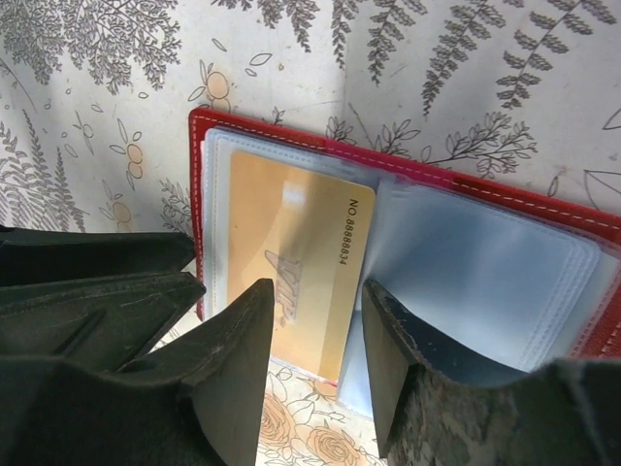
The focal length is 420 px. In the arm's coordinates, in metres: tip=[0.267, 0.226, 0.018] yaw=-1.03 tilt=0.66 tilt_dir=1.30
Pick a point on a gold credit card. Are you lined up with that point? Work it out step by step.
Gold credit card: at (299, 211)
Spot straight below the gripper: (328, 278)
Offset right in the image ≈ -0.011 m
Offset up in the image ≈ 0.025 m
Image right, in the arm's axes = (cos(yaw), sin(yaw)) = (cos(-1.03), sin(-1.03)) = (0.515, -0.857)
Image up, in the arm's axes = (-sin(yaw), cos(yaw)) = (0.857, 0.515)
Move = offset right × image right + offset up × image up = -0.011 × (0.515, -0.857) + 0.025 × (0.857, 0.515) = (0.016, 0.022) m
Target = tip + move = (0.267, 0.226) + (0.016, 0.022) = (0.283, 0.248) m
Distance to move = √(0.016² + 0.022²) = 0.027 m
Lined up (within 0.02 m)? 0.027 ≥ 0.02, so no
